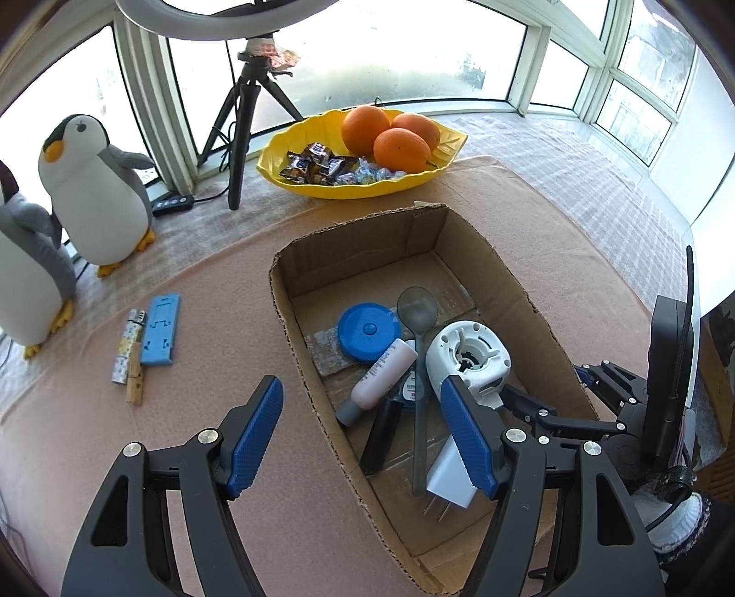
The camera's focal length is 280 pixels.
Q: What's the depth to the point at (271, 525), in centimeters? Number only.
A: 15.6
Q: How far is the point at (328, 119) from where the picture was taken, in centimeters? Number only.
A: 36.5
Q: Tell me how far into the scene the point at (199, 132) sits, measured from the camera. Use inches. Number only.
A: 12.4
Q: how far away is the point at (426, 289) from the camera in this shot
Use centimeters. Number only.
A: 25.9
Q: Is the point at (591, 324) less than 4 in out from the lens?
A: no
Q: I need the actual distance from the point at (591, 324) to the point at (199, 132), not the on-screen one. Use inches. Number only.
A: 23.3
